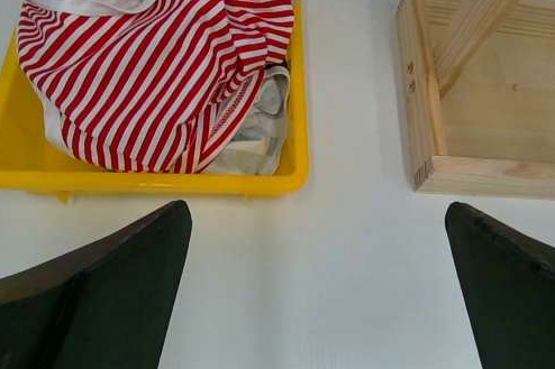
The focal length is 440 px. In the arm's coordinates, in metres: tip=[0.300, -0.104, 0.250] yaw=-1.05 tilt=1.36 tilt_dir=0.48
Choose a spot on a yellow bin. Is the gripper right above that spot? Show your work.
Yellow bin: pixel (15, 157)
Going straight down, the gripper lands at: (272, 316)
Offset right in the picture ≈ -0.214 m
Offset up in the picture ≈ 0.108 m
Picture right, in the arm's axes = (cos(yaw), sin(yaw)) = (cos(-1.05), sin(-1.05)) = (0.498, -0.867)
Picture up, in the arm's axes = (-sin(yaw), cos(yaw)) = (0.867, 0.498)
Move = offset right · picture right + offset up · picture up = -0.214 · (0.498, -0.867) + 0.108 · (0.867, 0.498) = (-0.013, 0.239) m
New position = tip + move = (0.300, -0.104) + (-0.013, 0.239) = (0.287, 0.135) m
Distance to move = √((-0.013)² + 0.239²) = 0.239 m
Lined up (within 0.02 m)? 0.239 ≥ 0.02, so no
